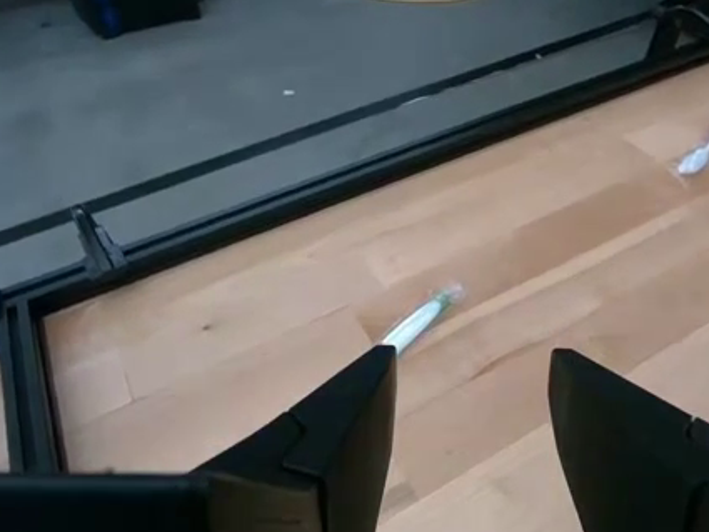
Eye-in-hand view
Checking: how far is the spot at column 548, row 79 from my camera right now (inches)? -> About 84.2 inches from the camera.
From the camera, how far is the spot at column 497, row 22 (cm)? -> 248.3 centimeters.
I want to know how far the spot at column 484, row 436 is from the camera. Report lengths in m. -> Roughly 0.313 meters.
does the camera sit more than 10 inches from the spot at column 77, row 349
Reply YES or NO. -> YES.
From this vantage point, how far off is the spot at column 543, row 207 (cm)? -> 43.7 centimeters.
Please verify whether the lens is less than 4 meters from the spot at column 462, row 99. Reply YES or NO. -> YES.
